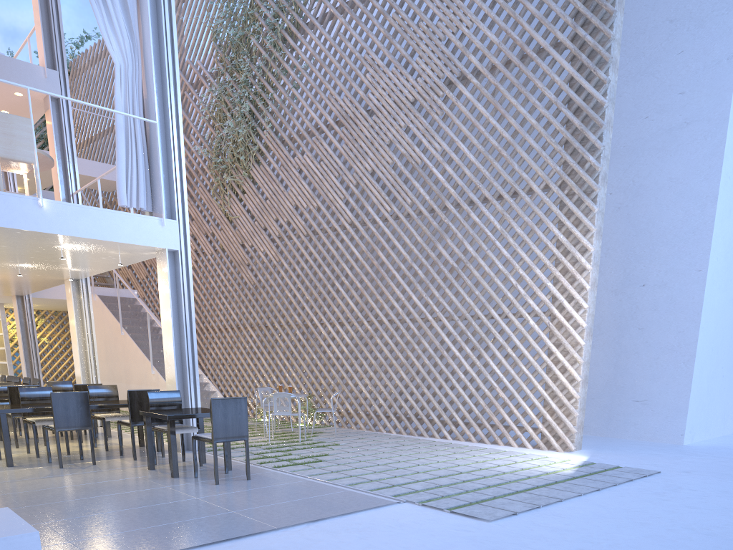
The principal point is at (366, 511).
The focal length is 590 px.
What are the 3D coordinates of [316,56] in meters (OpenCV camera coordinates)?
(-0.40, -3.65, 4.73)

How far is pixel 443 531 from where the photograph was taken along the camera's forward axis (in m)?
2.14

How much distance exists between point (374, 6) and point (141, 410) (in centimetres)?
365

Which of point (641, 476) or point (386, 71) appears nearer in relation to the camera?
point (641, 476)

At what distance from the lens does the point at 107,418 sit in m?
3.82

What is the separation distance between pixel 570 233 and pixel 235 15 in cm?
398

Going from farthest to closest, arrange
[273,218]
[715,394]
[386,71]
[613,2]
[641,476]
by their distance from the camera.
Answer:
1. [273,218]
2. [715,394]
3. [386,71]
4. [613,2]
5. [641,476]

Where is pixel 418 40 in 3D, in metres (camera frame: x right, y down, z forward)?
(0.36, -3.29, 4.11)

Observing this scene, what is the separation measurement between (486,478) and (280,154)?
3876 mm

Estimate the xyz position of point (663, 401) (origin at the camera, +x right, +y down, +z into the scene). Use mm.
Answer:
(2226, -827, 4409)

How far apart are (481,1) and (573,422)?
2.76m

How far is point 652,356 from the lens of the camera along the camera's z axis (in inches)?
174

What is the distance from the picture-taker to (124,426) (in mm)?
5274

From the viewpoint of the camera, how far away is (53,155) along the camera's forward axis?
4659mm

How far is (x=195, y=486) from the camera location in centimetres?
281

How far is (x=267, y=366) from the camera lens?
19.1ft

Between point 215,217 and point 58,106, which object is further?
point 215,217

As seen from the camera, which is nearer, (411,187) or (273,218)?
(411,187)

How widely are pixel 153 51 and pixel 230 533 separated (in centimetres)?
305

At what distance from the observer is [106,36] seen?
10.5 ft

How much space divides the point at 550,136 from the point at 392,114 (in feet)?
4.36

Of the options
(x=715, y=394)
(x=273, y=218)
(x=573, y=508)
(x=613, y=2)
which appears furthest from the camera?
(x=273, y=218)

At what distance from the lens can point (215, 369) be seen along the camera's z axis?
652 centimetres
